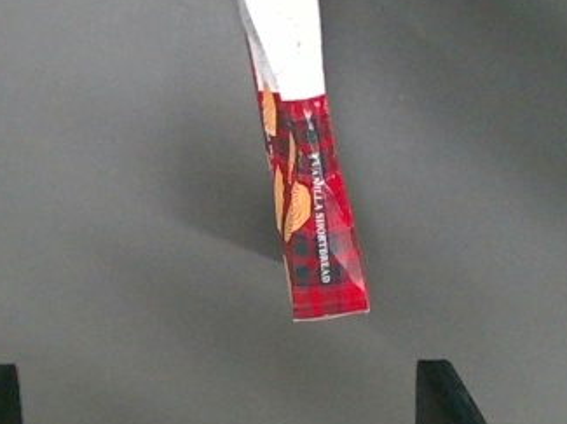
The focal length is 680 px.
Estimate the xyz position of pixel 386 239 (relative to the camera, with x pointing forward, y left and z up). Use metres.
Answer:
(0.464, -0.069, -0.018)

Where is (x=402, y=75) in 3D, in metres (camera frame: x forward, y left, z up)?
(0.439, -0.077, 0.089)

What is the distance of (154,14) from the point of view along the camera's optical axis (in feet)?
1.41

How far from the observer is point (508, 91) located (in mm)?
442

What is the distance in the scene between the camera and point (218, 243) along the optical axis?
465 millimetres

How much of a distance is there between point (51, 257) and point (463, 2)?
1.064 ft

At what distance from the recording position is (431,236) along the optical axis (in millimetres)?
464

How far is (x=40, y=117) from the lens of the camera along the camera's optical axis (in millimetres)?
444

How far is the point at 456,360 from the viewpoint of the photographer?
19.09 inches

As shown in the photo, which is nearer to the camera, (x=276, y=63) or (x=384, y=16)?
(x=276, y=63)

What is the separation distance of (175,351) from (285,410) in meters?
0.09

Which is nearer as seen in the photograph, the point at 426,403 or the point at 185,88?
the point at 426,403

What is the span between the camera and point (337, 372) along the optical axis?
487mm

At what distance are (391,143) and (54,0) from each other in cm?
24.0

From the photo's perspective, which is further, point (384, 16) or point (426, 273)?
point (426, 273)

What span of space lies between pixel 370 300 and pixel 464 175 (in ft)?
0.35

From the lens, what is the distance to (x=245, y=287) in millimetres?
472
